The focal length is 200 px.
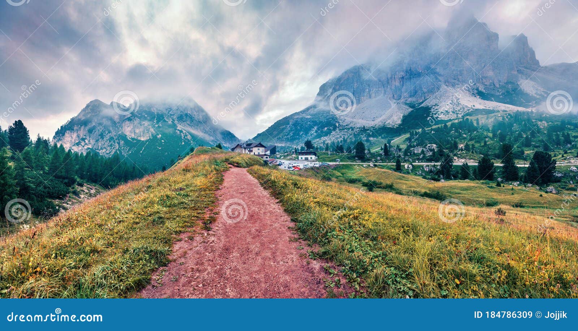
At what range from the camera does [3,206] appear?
3769 cm

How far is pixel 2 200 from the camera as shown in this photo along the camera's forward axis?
37.9m

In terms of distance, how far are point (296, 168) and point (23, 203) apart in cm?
6893

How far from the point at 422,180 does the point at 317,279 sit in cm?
7859

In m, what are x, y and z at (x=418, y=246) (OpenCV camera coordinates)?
(3.73, 2.33, 5.77)

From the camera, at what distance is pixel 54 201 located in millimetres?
55000

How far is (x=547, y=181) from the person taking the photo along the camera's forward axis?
68.4m

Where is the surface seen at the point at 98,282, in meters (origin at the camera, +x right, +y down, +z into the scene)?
(-4.32, 2.66, 4.56)

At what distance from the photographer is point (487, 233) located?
24.9 ft

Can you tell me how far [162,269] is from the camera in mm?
5445

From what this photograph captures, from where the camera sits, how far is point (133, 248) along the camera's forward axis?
5.89 m

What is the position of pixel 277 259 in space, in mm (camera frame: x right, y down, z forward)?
(-352, 2818, 6020)

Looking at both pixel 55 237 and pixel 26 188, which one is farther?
pixel 26 188

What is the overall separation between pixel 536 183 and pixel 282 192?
99121 mm

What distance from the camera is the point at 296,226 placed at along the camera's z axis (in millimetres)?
8258

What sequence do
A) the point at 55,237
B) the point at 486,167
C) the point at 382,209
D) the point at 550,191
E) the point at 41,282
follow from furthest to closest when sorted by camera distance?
the point at 486,167, the point at 550,191, the point at 382,209, the point at 55,237, the point at 41,282

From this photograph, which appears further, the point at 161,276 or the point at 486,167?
the point at 486,167

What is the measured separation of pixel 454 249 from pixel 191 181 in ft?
50.3

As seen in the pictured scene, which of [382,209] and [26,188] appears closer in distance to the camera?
[382,209]

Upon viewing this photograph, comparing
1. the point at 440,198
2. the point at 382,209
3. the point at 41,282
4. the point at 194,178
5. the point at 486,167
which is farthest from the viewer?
the point at 486,167

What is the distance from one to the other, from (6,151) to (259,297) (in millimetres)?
72244

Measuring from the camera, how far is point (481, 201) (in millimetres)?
44469

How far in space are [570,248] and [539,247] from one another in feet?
6.28
